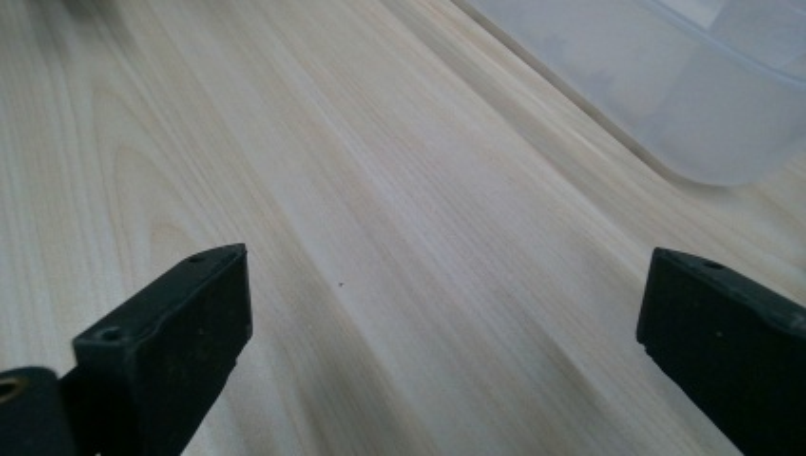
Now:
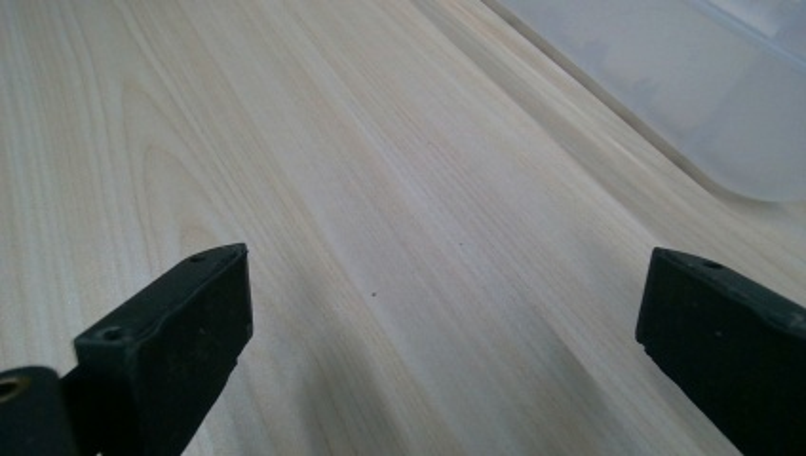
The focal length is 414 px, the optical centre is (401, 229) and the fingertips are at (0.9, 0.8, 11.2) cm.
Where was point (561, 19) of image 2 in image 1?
[522, 16]
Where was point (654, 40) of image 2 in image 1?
[606, 34]
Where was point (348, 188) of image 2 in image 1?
[316, 183]
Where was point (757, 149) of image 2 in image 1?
[704, 135]
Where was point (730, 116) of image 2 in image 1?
[678, 105]
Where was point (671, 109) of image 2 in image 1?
[626, 99]
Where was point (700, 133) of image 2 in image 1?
[653, 122]
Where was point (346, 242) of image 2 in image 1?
[314, 234]
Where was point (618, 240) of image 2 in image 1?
[578, 227]
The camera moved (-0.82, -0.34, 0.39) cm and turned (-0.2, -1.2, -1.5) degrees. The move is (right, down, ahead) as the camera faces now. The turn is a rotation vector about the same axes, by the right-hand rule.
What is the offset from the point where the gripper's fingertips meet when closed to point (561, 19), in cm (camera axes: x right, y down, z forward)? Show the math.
Same point in image 1: (522, 16)
Lens distortion: small
Without the rotation = (522, 16) rotated by (0.2, 1.2, 1.5) degrees = (537, 16)
Shift in x = 537 - 561 = -24 px
Pixels from centre = 537 - 401 = 136 px
Depth = (focal length · move right - pixels from centre · move ahead) / shift = (414 · (-0.82) - 136 · 0.39) / (-24) = (-339.48 - 53.04) / (-24) = -392.52 / (-24) = 16.4 cm
Right of the camera = (x - centre x) · depth / focal length = (561 - 401) · 16.4 / 414 = 6.3 cm
Down from the camera = (y - centre y) · depth / focal length = (19 - 229) · 16.4 / 414 = -8.3 cm
From the fingertips = (right, down, depth) - fingertips = (6.3, -8.3, 16.4) - (0.9, 0.8, 11.2) = (5.4, -9.1, 5.2) cm
If I closed now, would that point be between the fingertips? no
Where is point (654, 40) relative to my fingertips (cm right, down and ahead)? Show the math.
Same point in image 1: (606, 34)
Lens distortion: small
Without the rotation = (606, 34) rotated by (0.2, 1.2, 1.5) degrees = (622, 36)
Shift in x = 622 - 654 = -32 px
Pixels from centre = 622 - 401 = 221 px
Depth = (focal length · move right - pixels from centre · move ahead) / shift = (414 · (-0.82) - 221 · 0.39) / (-32) = (-339.48 - 86.19) / (-32) = -425.67 / (-32) = 13.3 cm
Right of the camera = (x - centre x) · depth / focal length = (654 - 401) · 13.3 / 414 = 8.1 cm
Down from the camera = (y - centre y) · depth / focal length = (40 - 229) · 13.3 / 414 = -6.1 cm
From the fingertips = (right, down, depth) - fingertips = (8.1, -6.1, 13.3) - (0.9, 0.8, 11.2) = (7.2, -6.9, 2.1) cm
If I closed now, would that point be between the fingertips? no
